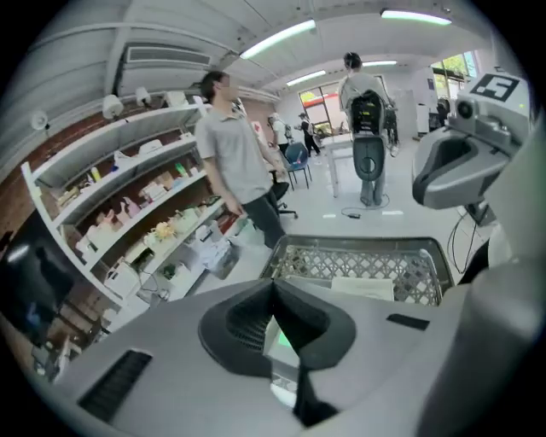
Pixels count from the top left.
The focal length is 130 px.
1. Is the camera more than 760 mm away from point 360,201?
yes
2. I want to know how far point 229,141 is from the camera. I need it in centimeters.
about 66.6 cm
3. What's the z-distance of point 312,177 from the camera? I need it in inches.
about 105.3 in
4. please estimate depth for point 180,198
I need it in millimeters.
about 1617 mm
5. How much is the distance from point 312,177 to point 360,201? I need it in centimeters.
about 134.6 cm
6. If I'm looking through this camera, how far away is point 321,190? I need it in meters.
about 2.116 m
